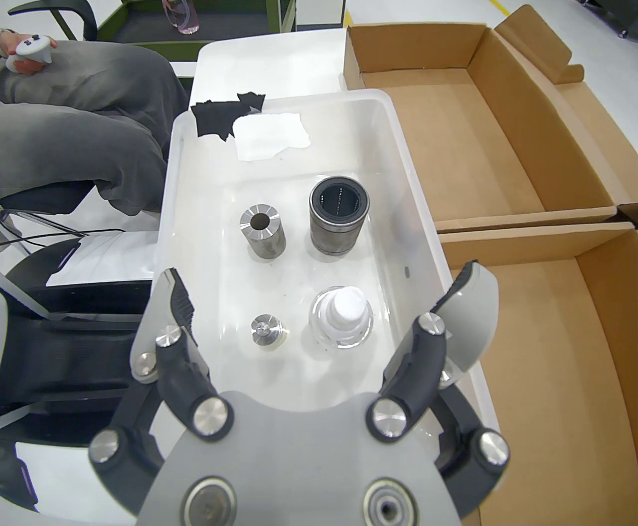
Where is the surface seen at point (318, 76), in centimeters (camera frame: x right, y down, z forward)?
(1.3, -28.7, 37.3)

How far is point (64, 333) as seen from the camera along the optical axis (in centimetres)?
48.1

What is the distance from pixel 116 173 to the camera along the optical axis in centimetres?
45.9

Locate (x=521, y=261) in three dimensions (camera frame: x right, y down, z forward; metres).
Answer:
(0.223, 0.007, 0.239)

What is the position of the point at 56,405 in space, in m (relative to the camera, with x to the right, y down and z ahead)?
(-0.524, 0.311, 0.444)

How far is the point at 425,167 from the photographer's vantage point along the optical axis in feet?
0.973

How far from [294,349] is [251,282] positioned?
0.082m

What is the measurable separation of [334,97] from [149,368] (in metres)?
0.239

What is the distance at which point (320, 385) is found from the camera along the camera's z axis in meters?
0.219

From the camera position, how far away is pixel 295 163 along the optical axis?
279 millimetres

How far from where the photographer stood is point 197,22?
762 millimetres

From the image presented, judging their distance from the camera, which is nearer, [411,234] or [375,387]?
[411,234]

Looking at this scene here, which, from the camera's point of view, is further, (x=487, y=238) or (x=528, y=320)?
(x=528, y=320)

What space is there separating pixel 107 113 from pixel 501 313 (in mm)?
820

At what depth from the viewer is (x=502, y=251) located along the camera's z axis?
0.698ft

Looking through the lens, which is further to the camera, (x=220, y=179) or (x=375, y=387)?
(x=220, y=179)

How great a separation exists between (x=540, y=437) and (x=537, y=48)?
0.539 meters

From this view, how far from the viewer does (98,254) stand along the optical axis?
20.61 inches

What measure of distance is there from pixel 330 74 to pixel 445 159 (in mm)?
234

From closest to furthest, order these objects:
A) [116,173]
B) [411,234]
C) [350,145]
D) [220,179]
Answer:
[411,234], [350,145], [220,179], [116,173]

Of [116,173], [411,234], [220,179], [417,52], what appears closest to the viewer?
[411,234]

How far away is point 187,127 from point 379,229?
0.213m

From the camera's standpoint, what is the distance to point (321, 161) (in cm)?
28.0
